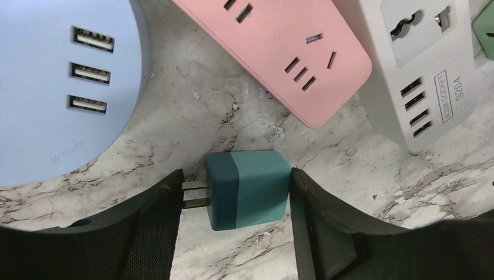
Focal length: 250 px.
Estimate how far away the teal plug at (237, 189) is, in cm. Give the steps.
Actual size: about 4.3 cm
Edge pixels: (234, 151), (241, 227)
Size in pixels = sqrt((241 - 234)^2 + (227 - 151)^2) = 76 px
Depth = focal length * actual size / size in pixels = 250 * 4.3 / 76 = 14.1 cm
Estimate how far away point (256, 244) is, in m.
0.20
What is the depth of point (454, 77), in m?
0.13
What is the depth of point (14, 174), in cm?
9.8
